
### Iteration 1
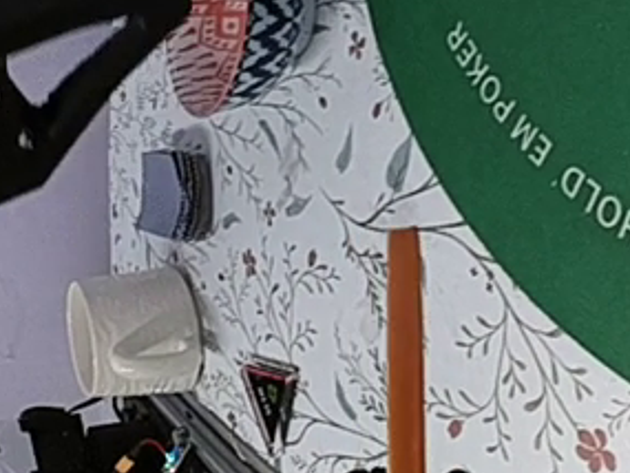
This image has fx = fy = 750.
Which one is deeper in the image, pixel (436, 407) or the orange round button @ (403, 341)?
Pixel (436, 407).
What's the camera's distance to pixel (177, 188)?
Roughly 523 mm.
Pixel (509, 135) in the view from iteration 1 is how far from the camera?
Roughly 270 mm.

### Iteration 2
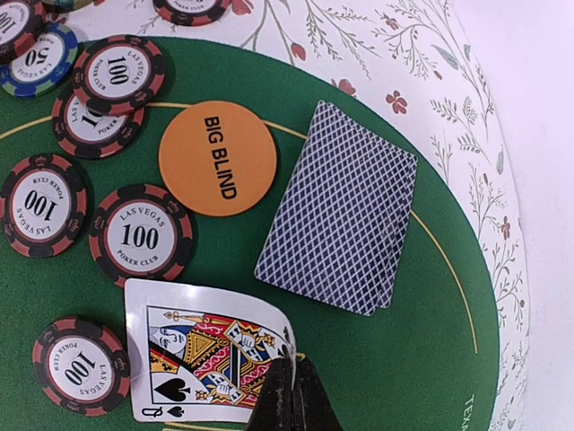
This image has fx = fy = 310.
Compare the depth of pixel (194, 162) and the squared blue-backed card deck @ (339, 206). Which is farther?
The squared blue-backed card deck @ (339, 206).
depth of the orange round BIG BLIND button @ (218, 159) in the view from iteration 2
Roughly 117 mm.
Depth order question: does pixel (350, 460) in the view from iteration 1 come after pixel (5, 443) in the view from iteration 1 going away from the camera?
No.

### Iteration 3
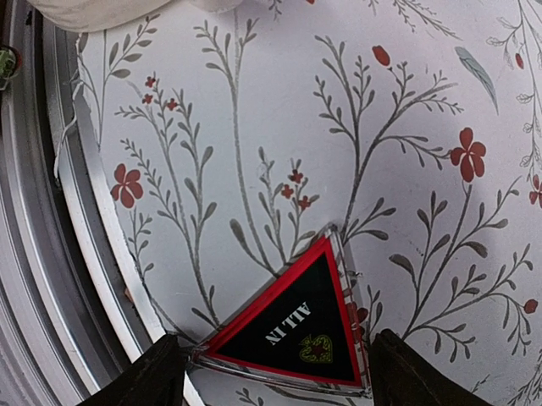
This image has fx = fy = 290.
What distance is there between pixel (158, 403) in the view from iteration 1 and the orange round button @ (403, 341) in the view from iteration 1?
Roughly 608 mm.
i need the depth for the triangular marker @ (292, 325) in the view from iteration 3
Roughly 93 mm.
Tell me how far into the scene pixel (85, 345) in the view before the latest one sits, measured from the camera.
Roughly 87 mm.
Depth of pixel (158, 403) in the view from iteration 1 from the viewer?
Roughly 664 mm.
